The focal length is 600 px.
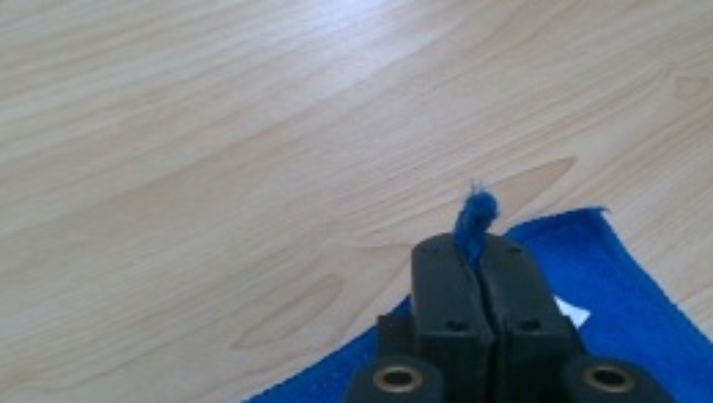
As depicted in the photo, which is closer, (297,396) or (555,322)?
(555,322)

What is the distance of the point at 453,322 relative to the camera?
3.32 inches

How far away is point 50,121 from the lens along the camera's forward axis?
0.678 feet

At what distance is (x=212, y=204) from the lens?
190 millimetres

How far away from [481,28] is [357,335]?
5.87 inches

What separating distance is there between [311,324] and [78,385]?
0.201ft

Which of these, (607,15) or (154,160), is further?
(607,15)

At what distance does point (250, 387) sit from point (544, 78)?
16.4 cm

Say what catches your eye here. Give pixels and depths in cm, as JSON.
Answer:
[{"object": "towel", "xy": [659, 333], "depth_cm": 16.7}]

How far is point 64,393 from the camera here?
0.153 m

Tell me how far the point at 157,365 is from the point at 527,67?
17.6 centimetres

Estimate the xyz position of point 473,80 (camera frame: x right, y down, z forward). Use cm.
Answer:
(4.6, -4.7, 23.2)

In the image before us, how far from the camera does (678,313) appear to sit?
171mm

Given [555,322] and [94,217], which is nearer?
[555,322]

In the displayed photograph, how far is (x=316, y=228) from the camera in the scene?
7.36 inches

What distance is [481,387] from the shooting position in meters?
0.080

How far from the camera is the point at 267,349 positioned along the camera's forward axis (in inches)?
6.38

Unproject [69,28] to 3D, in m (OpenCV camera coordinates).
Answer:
(-0.106, -0.064, 0.235)
